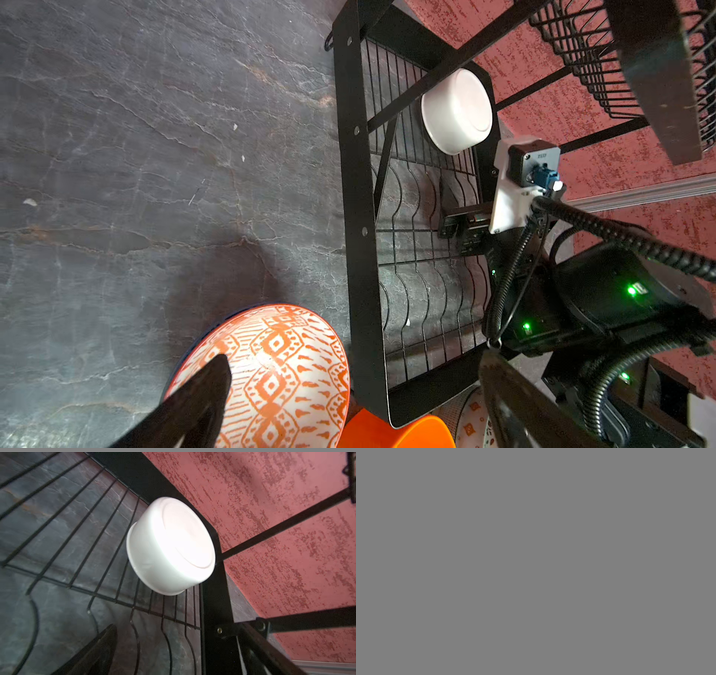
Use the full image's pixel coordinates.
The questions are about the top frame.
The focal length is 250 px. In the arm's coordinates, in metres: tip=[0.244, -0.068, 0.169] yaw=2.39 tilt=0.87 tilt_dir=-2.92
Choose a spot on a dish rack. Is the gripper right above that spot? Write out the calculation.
Dish rack: pixel (354, 194)
Spot straight below the gripper: (262, 326)
Offset right in the image ~ 0.082 m
Offset up in the image ~ 0.111 m
Image right, in the arm's axes = (cos(yaw), sin(yaw)) = (cos(2.39), sin(2.39)) = (-0.731, 0.683)
Image up, in the arm's axes = (-sin(yaw), cos(yaw)) = (-0.683, -0.731)
Move = offset right * image right + offset up * image up = 0.082 * (-0.731, 0.683) + 0.111 * (-0.683, -0.731) = (-0.136, -0.025) m
Goal = tip + move = (0.244, -0.068) + (-0.136, -0.025) = (0.108, -0.093) m
Length of the move = sqrt((-0.136)**2 + (-0.025)**2) = 0.138 m
Lined up (within 0.02 m)? 0.138 >= 0.02, so no
